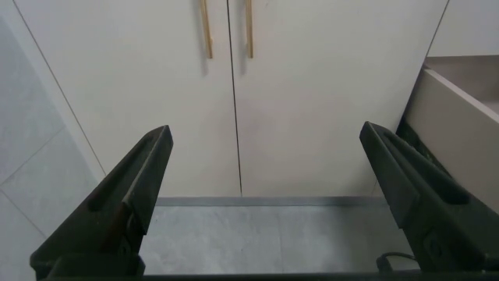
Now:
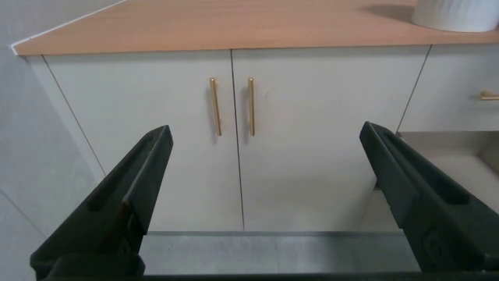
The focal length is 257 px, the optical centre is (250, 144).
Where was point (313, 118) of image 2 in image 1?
[324, 37]
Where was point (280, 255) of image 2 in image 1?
[282, 226]
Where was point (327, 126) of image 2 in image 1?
[341, 48]
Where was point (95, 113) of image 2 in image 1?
[60, 31]
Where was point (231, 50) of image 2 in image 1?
out of view
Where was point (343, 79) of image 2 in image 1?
out of view
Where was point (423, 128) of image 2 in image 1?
[458, 52]
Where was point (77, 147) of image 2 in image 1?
[42, 81]
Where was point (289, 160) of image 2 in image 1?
[294, 98]
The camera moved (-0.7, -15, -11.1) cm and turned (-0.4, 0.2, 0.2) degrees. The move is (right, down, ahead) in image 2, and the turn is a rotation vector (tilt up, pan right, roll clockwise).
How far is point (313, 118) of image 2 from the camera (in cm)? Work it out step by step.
In image 1: (324, 37)
Lens distortion: small
With the camera's turn undone = (324, 37) rotated by (0.4, -0.2, -0.2) degrees = (323, 35)
Disparity in y = 35 - 118 = -83 px
Pixels from centre = 35 - 144 = -109 px
Depth = (focal length * move down - pixels from centre * move ahead) / disparity = (257 * (-15) - (-109) * (-11.1)) / (-83) = (-3855 - 1209.9) / (-83) = -5064.9 / (-83) = 61.0 cm
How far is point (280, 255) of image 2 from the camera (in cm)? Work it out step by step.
In image 1: (282, 226)
Lens distortion: small
With the camera's turn undone = (282, 226) rotated by (0.4, -0.2, -0.2) degrees = (281, 224)
Disparity in y = 224 - 255 = -31 px
Pixels from centre = 224 - 144 = 80 px
Depth = (focal length * move down - pixels from centre * move ahead) / disparity = (257 * (-15) - 80 * (-11.1)) / (-31) = (-3855 - (-888)) / (-31) = -2967 / (-31) = 95.7 cm
